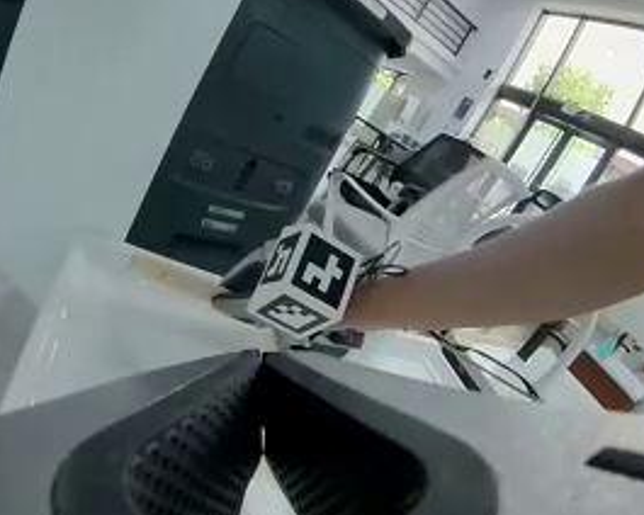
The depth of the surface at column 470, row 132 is 6.342m.
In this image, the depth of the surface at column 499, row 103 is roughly 6.022m.
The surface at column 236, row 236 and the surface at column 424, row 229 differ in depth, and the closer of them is the surface at column 236, row 236.
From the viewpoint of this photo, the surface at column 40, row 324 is 0.293m away.
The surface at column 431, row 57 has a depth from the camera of 6.125m.
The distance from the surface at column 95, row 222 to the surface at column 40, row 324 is 0.171m.
